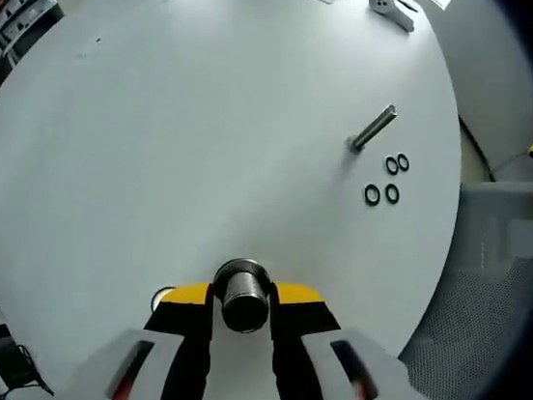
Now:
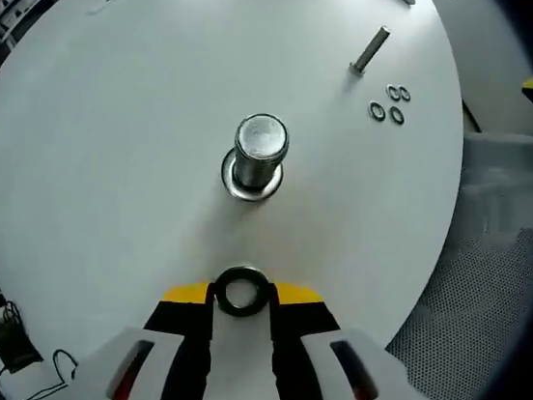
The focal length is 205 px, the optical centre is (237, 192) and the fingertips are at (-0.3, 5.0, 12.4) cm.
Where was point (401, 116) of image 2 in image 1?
[396, 193]
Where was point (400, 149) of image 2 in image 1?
[395, 226]
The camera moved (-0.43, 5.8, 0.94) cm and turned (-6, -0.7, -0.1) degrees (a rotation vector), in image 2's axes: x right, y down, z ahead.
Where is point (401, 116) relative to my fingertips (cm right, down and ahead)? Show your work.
Same point in image 1: (396, 193)
Lens distortion: too large to triangulate
Estimated depth ≈ 14.0 cm
Right of the camera ≈ 15.8 cm
Down from the camera ≈ -7.3 cm
Offset = (right, down, depth) - fingertips = (15.8, -7.3, 14.0) - (-0.3, 5.0, 12.4) = (16.1, -12.3, 1.6) cm
Would closing now pinch that exact spot? no
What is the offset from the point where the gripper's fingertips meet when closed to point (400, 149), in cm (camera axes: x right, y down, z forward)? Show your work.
Same point in image 1: (395, 226)
Lens distortion: too large to triangulate
Estimated depth ≈ 13.5 cm
Right of the camera ≈ 14.3 cm
Down from the camera ≈ -3.8 cm
Offset = (right, down, depth) - fingertips = (14.3, -3.8, 13.5) - (-0.3, 5.0, 12.4) = (14.6, -8.8, 1.1) cm
Would closing now pinch that exact spot? no
